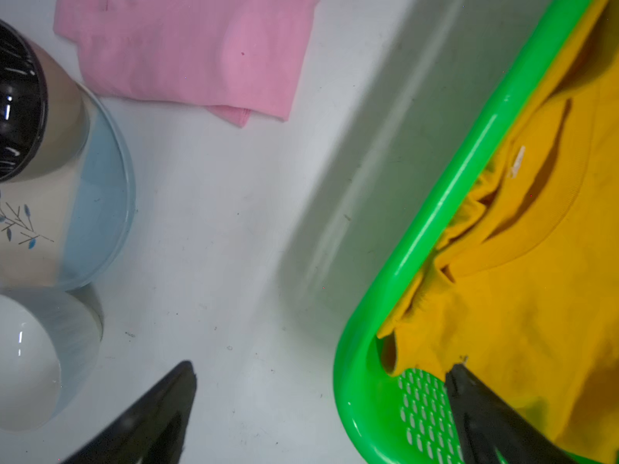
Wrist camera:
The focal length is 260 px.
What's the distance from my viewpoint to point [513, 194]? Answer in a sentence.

From the viewpoint of this photo, point [513, 194] is 17.8 centimeters away.

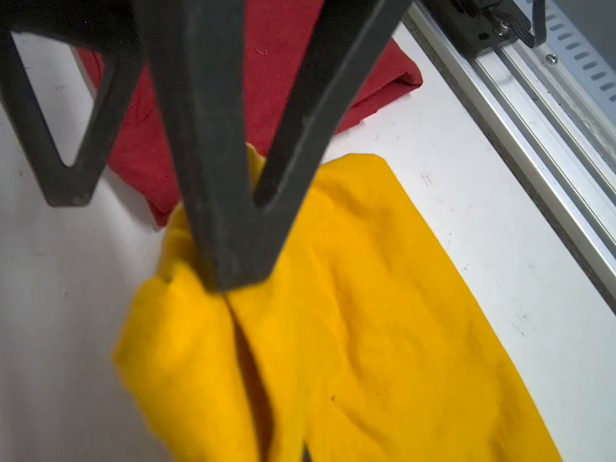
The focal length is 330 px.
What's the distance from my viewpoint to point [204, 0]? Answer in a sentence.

From the viewpoint of this photo, point [204, 0] is 4.2 centimeters away.

